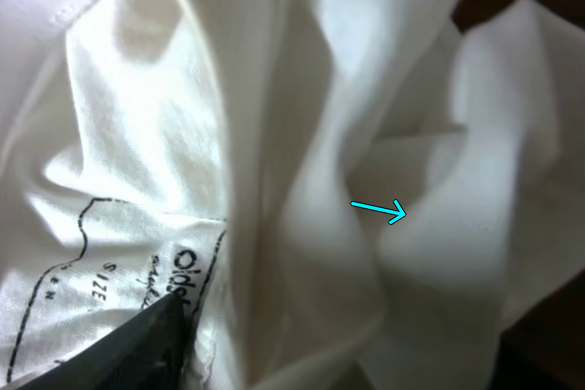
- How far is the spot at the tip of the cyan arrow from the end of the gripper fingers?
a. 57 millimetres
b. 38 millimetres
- b
